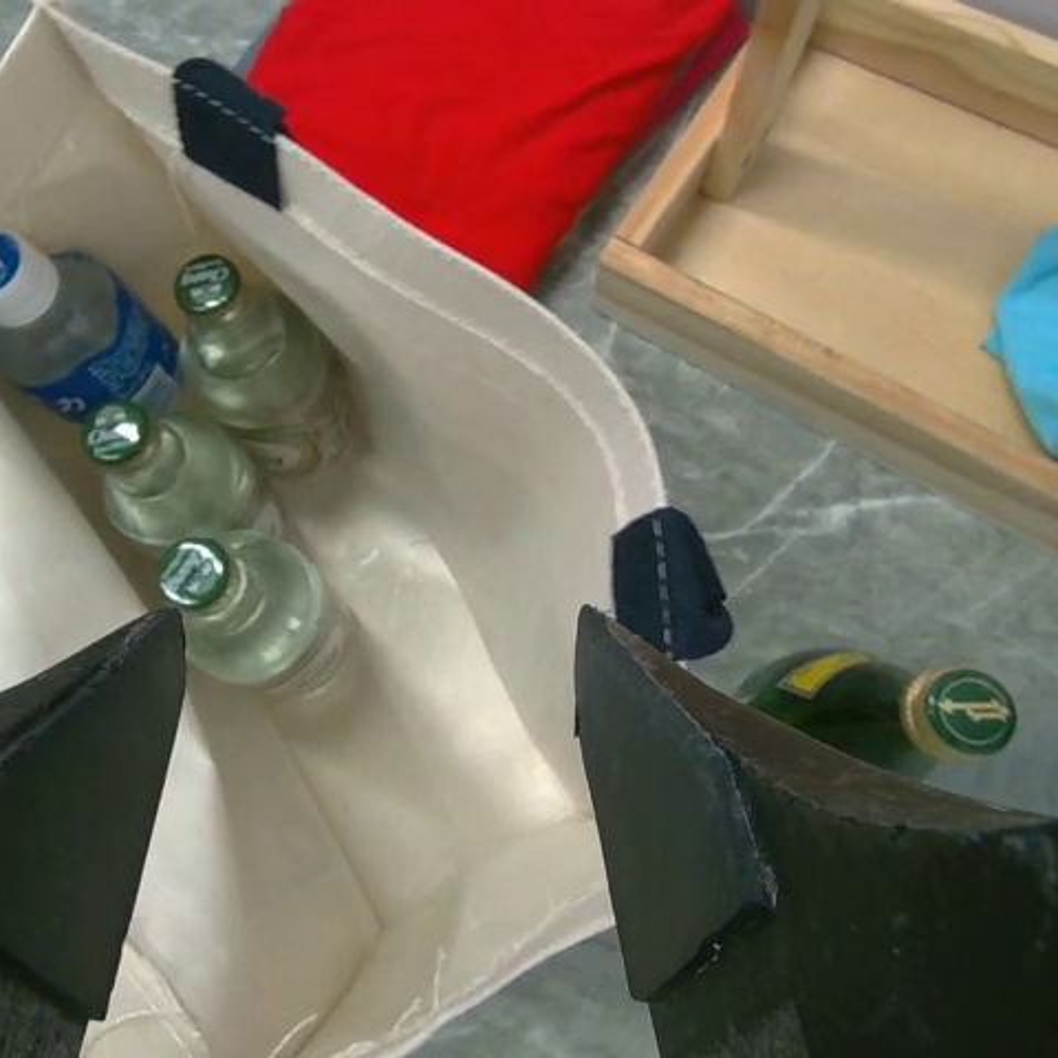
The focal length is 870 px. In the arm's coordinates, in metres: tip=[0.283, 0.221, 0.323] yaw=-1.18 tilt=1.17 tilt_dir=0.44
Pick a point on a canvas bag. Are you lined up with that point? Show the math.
Canvas bag: pixel (375, 854)
Going straight down, the gripper lands at: (475, 735)
Offset right in the picture ≈ -0.051 m
Offset up in the picture ≈ -0.057 m
Picture right, in the arm's axes = (cos(yaw), sin(yaw)) = (cos(-1.18), sin(-1.18)) = (0.381, -0.925)
Picture up, in the arm's axes = (-sin(yaw), cos(yaw)) = (0.925, 0.381)
Move = offset right × picture right + offset up × picture up = -0.051 × (0.381, -0.925) + (-0.057) × (0.925, 0.381) = (-0.072, 0.025) m
Target = tip + move = (0.283, 0.221) + (-0.072, 0.025) = (0.211, 0.246) m
Distance to move = √((-0.072)² + 0.025²) = 0.076 m
Lined up (within 0.02 m)? 0.076 ≥ 0.02, so no
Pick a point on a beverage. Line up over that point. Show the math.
Beverage: pixel (71, 336)
Going straight down, the gripper lands at: (475, 735)
Offset right in the picture ≈ -0.144 m
Offset up in the picture ≈ 0.141 m
Picture right, in the arm's axes = (cos(yaw), sin(yaw)) = (cos(-1.18), sin(-1.18)) = (0.381, -0.925)
Picture up, in the arm's axes = (-sin(yaw), cos(yaw)) = (0.925, 0.381)
Move = offset right × picture right + offset up × picture up = -0.144 × (0.381, -0.925) + 0.141 × (0.925, 0.381) = (0.076, 0.187) m
Target = tip + move = (0.283, 0.221) + (0.076, 0.187) = (0.359, 0.408) m
Distance to move = √(0.076² + 0.187²) = 0.202 m
Lined up to begin with (within 0.02 m)? 0.202 ≥ 0.02, so no
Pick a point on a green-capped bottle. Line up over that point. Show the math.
Green-capped bottle: pixel (895, 717)
Going straight down, the gripper lands at: (475, 735)
Offset right in the picture ≈ 0.142 m
Offset up in the picture ≈ -0.004 m
Picture right, in the arm's axes = (cos(yaw), sin(yaw)) = (cos(-1.18), sin(-1.18)) = (0.381, -0.925)
Picture up, in the arm's axes = (-sin(yaw), cos(yaw)) = (0.925, 0.381)
Move = offset right × picture right + offset up × picture up = 0.142 × (0.381, -0.925) + (-0.004) × (0.925, 0.381) = (0.050, -0.133) m
Target = tip + move = (0.283, 0.221) + (0.050, -0.133) = (0.333, 0.088) m
Distance to move = √(0.050² + (-0.133)²) = 0.142 m
Lined up to begin with (within 0.02 m)? 0.142 ≥ 0.02, so no
